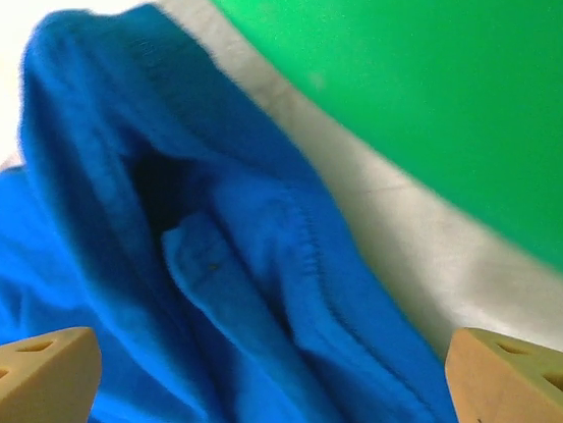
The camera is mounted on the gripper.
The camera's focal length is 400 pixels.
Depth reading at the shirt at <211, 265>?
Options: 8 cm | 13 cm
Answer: 13 cm
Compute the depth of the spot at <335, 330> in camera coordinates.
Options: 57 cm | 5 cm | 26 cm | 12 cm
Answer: 12 cm
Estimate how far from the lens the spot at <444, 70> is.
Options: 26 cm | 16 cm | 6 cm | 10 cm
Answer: 10 cm
